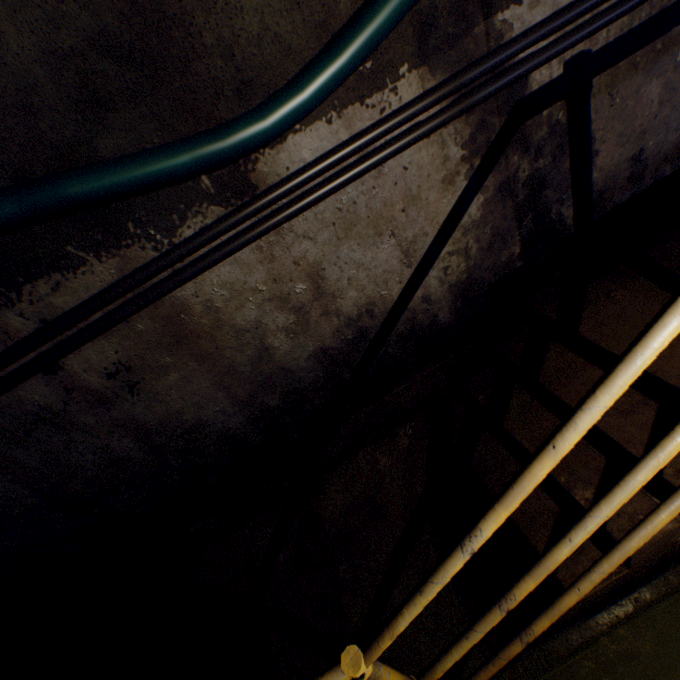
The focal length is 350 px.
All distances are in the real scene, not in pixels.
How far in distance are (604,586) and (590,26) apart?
2437 millimetres

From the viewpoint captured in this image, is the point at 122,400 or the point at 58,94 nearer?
the point at 58,94

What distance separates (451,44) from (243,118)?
1.00 meters

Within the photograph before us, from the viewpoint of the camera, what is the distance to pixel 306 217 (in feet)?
5.68

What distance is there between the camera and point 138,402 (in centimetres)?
196

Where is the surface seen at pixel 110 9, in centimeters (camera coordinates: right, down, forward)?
(-77, -110, 118)

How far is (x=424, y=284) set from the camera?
7.00 feet

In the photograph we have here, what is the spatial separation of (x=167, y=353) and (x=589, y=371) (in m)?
2.16

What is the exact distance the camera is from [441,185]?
1.86 m

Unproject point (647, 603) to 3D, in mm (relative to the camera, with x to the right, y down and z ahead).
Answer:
(1382, 1182, 1546)

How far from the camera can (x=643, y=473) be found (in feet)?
2.98

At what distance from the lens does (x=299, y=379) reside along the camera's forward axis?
2.20 m

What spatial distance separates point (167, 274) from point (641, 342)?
1.75 m

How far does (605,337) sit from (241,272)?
1.78m

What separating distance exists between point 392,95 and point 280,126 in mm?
572

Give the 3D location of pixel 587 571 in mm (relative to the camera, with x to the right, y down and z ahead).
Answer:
(895, 837, 1247)

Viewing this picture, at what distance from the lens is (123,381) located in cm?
187

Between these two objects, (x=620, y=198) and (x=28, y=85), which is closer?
(x=28, y=85)

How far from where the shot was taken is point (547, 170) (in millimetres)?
2001

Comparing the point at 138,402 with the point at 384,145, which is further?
the point at 138,402

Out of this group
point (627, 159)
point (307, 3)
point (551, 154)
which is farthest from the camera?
point (627, 159)

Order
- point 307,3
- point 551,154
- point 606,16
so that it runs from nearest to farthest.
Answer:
point 307,3 < point 606,16 < point 551,154

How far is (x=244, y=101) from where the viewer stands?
1427 millimetres
